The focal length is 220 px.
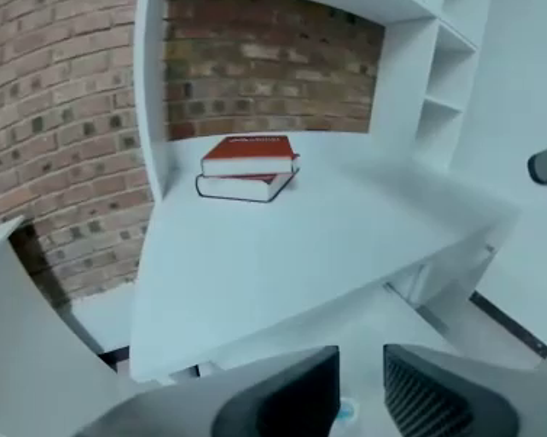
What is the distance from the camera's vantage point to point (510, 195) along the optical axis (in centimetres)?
60.1

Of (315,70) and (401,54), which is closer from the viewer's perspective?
(401,54)

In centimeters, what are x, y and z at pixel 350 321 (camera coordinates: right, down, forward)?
(12.9, 18.7, 35.0)

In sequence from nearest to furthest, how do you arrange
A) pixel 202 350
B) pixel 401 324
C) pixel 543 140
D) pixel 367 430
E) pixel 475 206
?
1. pixel 202 350
2. pixel 367 430
3. pixel 401 324
4. pixel 475 206
5. pixel 543 140

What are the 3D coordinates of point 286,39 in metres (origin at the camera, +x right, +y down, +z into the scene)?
(0.002, -0.564, 0.611)

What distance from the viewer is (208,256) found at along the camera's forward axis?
29.8 cm

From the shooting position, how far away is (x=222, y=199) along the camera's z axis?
441 mm

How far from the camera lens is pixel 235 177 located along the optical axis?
0.414 metres

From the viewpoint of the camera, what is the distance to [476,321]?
761 mm

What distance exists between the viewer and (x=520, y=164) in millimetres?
540

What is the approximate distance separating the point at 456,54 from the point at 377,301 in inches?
36.94

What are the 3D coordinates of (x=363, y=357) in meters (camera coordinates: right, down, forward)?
(0.135, 0.235, 0.302)

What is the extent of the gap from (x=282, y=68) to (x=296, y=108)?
139 millimetres

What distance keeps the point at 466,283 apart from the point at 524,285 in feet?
1.092

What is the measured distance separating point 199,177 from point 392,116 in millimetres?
630

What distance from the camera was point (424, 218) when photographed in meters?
0.338

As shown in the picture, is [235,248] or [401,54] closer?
[235,248]

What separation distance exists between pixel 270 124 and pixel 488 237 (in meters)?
0.731

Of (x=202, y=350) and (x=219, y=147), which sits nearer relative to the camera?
(x=202, y=350)

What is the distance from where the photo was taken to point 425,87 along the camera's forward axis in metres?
0.494

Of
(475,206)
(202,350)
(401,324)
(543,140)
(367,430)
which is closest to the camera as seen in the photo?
(202,350)

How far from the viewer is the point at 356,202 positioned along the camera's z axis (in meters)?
0.404

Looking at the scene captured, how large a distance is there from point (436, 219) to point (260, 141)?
1.411ft
